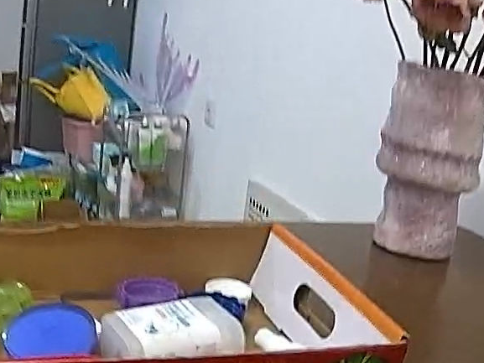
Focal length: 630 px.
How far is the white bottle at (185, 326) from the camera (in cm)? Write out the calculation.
Physical size: about 9.6 cm
Edge pixels: (100, 333), (241, 323)
Size in pixels = sqrt((241 - 100)^2 + (333 - 323)^2) = 141 px
Depth = focal length * physical size / size in pixels = 630 * 9.6 / 141 = 42.9 cm
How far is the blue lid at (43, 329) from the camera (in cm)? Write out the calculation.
Physical size: about 6.8 cm
Edge pixels: (3, 332), (97, 327)
Size in pixels = sqrt((97 - 3)^2 + (332 - 327)^2) = 94 px
Depth = focal length * physical size / size in pixels = 630 * 6.8 / 94 = 45.6 cm
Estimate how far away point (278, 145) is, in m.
1.630
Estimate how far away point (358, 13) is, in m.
1.244
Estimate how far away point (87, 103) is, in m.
2.659
